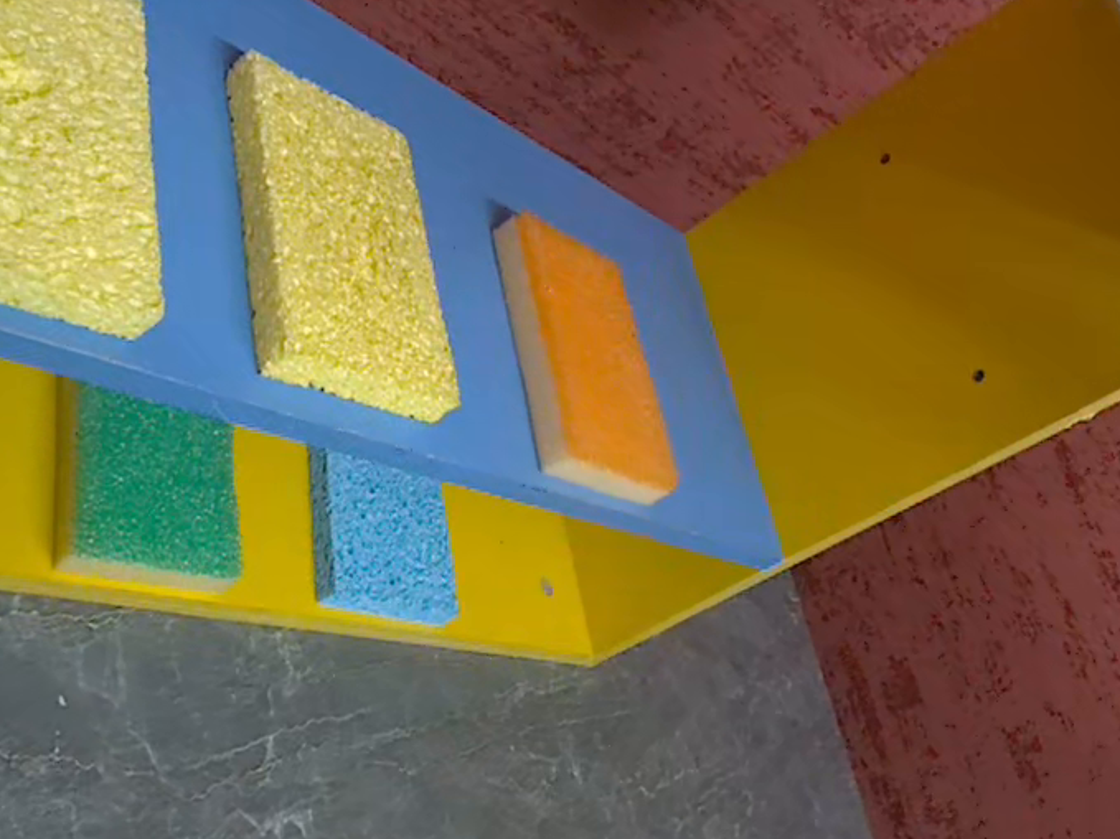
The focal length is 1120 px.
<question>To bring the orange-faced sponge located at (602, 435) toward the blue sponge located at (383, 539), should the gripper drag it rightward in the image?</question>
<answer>no</answer>
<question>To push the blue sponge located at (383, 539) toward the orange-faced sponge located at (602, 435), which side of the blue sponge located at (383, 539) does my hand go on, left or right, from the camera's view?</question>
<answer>left</answer>
